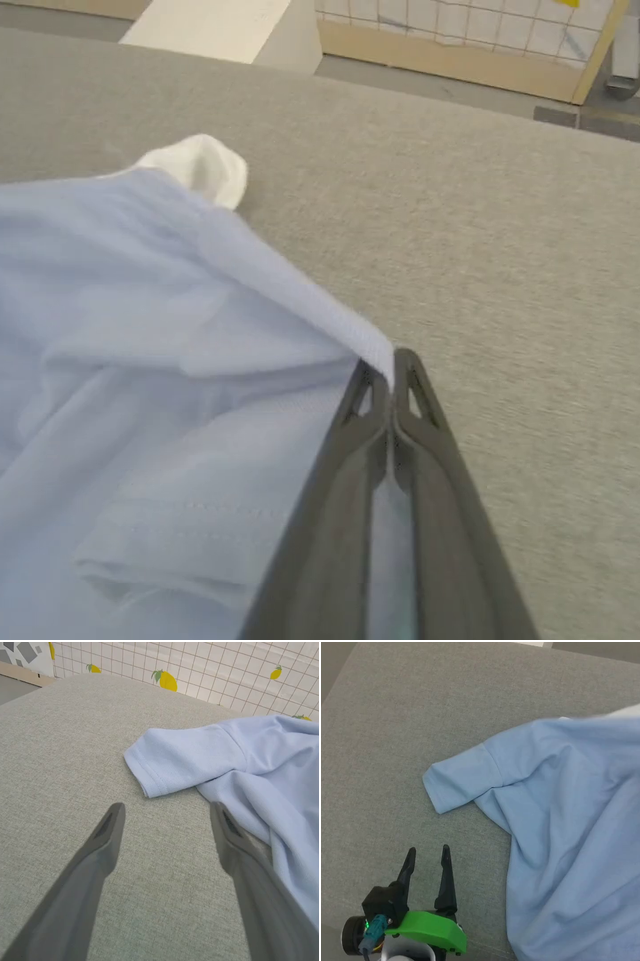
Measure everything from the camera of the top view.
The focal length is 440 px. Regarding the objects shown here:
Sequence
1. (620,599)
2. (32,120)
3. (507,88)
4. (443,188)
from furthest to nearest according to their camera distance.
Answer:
(507,88)
(32,120)
(443,188)
(620,599)

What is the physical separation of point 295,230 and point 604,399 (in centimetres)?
16.5

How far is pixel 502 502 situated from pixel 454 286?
9.6 cm

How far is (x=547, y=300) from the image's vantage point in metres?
0.196

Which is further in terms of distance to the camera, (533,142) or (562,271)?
(533,142)

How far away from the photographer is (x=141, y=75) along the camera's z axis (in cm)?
30.0

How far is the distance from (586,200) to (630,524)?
160 mm

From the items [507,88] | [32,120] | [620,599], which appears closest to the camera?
[620,599]

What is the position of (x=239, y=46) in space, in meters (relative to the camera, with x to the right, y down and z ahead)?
(-0.113, -0.388, 0.629)

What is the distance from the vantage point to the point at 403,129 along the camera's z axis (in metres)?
0.255

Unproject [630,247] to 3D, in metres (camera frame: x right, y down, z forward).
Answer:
(0.157, -0.037, 0.203)

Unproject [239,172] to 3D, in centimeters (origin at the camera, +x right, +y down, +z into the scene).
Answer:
(-4.0, -7.5, 22.8)

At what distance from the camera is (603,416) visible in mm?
171

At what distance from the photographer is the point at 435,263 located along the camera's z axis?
210 mm

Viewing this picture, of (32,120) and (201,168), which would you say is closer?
(201,168)

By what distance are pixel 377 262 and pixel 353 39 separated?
2.347 feet

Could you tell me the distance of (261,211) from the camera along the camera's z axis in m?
0.235

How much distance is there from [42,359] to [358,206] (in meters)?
0.159

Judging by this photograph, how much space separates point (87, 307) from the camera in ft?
0.649

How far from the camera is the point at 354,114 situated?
0.264 meters

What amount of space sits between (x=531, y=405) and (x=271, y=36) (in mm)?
667

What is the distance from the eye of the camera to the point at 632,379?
0.176m

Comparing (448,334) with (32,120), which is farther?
(32,120)
